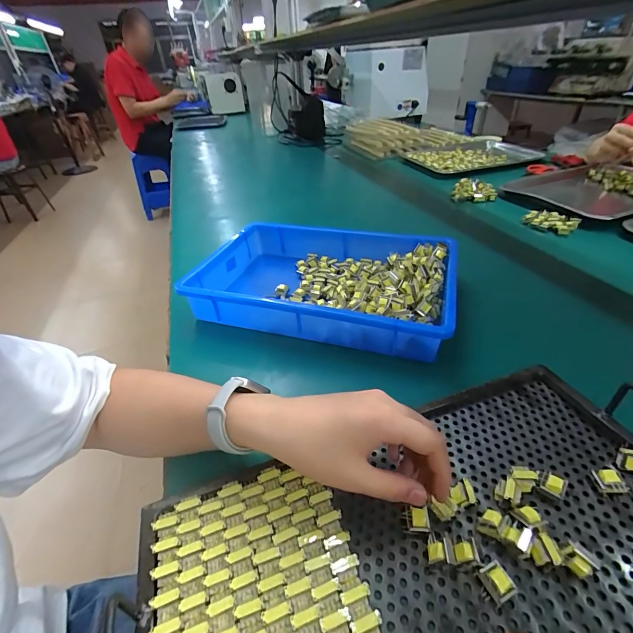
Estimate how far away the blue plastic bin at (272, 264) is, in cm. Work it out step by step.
Edges: (174, 283), (457, 315)
Real size ≈ 43.7 cm
Size in the image = √((457 − 174)² + (315 − 283)²) = 285 px
Focal length ≈ 340 px
Depth = focal length × real size ÷ size in the image = 340 × 43.7 ÷ 285 = 52.1 cm
